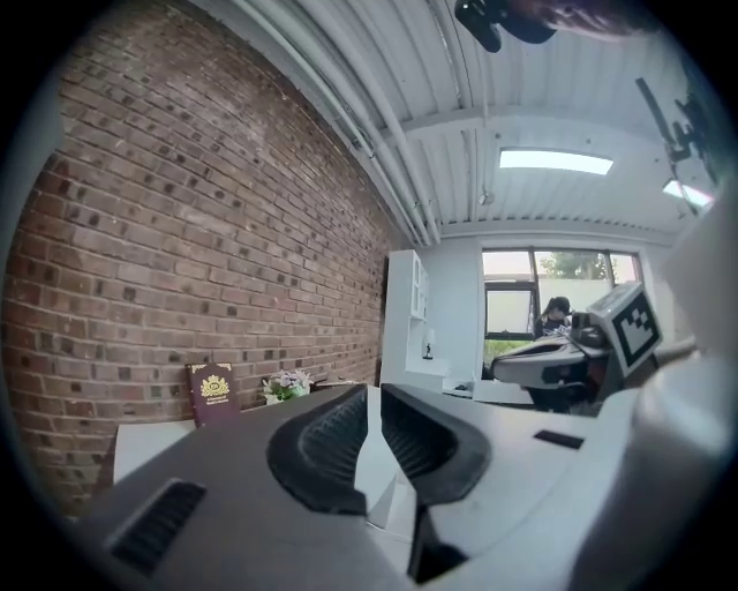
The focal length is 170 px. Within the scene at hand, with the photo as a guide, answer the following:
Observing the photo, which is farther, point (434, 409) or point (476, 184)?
point (476, 184)

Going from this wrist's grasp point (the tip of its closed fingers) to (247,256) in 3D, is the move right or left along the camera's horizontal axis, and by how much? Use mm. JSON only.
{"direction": "left", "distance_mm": 520}

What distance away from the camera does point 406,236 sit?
2634 mm

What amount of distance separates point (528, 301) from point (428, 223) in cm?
220.7

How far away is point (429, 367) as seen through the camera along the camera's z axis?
1682mm

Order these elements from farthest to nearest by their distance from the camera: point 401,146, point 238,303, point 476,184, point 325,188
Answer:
point 476,184 → point 401,146 → point 325,188 → point 238,303

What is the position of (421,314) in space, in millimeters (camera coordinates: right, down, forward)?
(597, 212, 2054)

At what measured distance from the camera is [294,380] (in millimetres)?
620

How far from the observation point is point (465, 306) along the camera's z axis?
250.7 centimetres

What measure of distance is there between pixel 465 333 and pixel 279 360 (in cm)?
252.5

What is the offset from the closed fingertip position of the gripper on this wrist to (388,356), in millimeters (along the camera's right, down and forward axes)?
(140, 506, 1476)

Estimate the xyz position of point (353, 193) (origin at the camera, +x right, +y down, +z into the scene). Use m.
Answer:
(-0.156, -0.854, 1.293)

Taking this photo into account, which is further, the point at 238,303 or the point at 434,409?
the point at 238,303

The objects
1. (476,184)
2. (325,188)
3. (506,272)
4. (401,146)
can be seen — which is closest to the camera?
(325,188)

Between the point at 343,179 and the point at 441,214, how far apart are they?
198.1 centimetres

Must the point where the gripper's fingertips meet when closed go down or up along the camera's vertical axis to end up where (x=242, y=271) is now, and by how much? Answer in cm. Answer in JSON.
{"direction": "up", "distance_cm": 15.5}

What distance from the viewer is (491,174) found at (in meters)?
1.62

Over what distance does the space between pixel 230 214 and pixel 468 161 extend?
2.29m

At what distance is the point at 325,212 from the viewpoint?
40.24 inches

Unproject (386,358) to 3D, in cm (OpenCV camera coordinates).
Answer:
(13.7, 58.1, 158.4)

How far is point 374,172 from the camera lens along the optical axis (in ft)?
4.91

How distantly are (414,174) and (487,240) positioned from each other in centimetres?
189.5

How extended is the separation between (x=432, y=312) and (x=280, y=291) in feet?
7.83

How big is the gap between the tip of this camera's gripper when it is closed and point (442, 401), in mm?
44

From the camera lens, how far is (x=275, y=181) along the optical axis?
68.5 centimetres

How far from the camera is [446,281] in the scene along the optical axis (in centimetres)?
268.9

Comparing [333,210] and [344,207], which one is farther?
[344,207]
